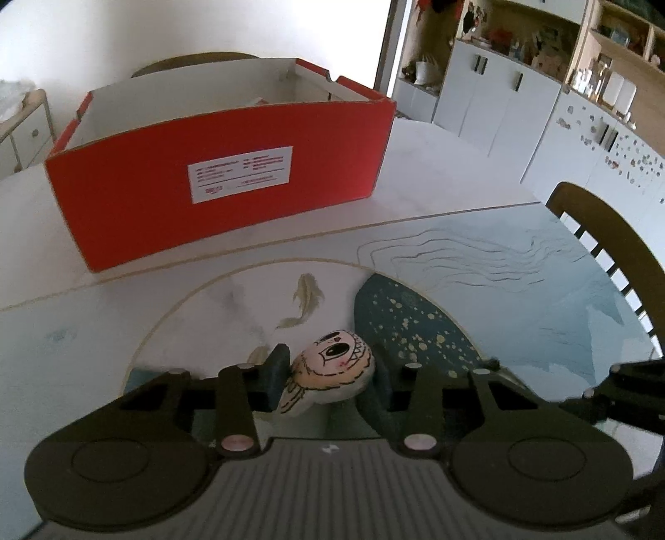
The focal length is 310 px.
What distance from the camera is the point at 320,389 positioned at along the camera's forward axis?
0.121 meters

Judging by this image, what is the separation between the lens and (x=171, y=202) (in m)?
0.202

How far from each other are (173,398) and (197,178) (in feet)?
0.556

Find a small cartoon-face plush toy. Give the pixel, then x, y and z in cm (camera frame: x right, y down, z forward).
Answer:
(333,366), at (0.2, 3.6, 12.4)

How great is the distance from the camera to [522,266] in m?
0.282

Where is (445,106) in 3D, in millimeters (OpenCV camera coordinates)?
(966, -1410, 2184)

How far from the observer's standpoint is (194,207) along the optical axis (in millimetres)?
218

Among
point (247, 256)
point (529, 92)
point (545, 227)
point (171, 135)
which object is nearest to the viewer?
point (171, 135)

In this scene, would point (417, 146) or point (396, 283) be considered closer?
point (396, 283)

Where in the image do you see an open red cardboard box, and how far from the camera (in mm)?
(225,183), 216 mm

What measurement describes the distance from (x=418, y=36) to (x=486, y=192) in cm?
292.6

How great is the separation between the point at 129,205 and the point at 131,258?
0.174ft

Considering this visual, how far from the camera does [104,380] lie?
15.3 cm

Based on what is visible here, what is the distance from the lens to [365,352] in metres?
0.128

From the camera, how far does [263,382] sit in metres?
0.097

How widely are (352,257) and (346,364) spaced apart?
141 millimetres

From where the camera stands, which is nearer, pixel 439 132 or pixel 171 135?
pixel 171 135

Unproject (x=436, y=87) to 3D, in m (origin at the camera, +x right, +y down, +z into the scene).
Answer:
(0.953, -1.672, 2.275)

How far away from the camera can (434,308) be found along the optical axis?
0.753 feet
